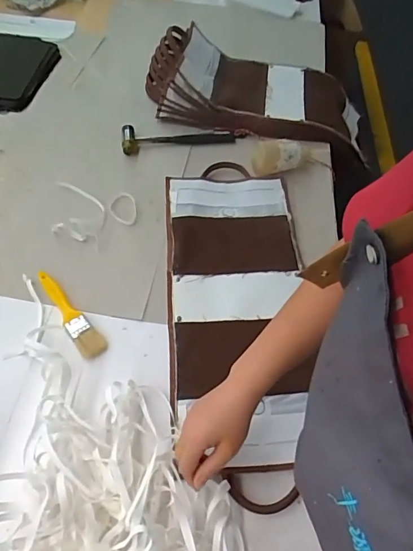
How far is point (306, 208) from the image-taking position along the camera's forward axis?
0.782 m

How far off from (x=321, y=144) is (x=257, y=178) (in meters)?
0.175

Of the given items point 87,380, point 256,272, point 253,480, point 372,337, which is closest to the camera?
point 372,337

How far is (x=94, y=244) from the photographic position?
738mm

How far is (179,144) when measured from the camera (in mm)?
896

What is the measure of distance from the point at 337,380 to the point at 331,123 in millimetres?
734

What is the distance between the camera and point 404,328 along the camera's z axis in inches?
9.78

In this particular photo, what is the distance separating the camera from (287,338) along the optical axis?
17.69 inches

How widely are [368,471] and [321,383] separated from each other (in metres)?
0.073

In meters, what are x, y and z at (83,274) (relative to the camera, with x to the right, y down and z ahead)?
(-0.203, -0.001, 0.695)

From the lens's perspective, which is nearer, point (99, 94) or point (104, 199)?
point (104, 199)

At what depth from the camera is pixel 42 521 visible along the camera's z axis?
0.431 m

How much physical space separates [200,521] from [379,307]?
383 millimetres

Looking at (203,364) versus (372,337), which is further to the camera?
(203,364)

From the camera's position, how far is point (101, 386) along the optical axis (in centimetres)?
59.0

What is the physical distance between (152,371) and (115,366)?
2.13 inches

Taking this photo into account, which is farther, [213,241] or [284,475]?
[213,241]

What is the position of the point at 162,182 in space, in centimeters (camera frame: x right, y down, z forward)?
(-9.9, -20.9, 94.2)

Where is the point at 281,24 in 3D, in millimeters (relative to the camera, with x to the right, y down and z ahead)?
(198, -658, 1107)

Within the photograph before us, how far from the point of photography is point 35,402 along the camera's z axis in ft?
1.849

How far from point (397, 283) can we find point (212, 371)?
0.391 metres

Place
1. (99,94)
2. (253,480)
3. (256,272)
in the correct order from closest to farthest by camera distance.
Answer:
(253,480), (256,272), (99,94)

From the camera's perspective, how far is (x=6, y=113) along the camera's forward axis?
0.938 m
